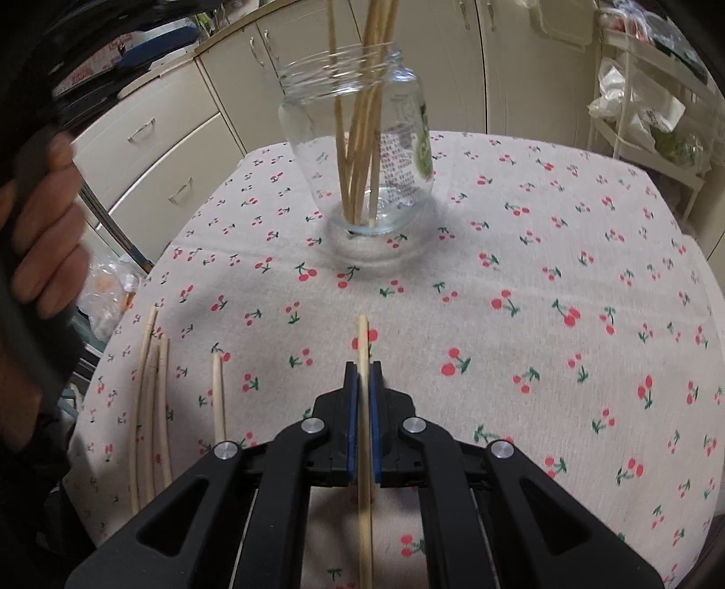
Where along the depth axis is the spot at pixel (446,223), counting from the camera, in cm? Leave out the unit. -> 17.5
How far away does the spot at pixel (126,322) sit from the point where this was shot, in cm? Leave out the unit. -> 19.6
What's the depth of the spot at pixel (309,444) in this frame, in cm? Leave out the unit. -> 7.1
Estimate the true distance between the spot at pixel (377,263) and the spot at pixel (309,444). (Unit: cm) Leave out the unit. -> 11.9
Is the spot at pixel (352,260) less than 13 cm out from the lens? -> No.
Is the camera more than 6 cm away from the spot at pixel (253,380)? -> Yes.
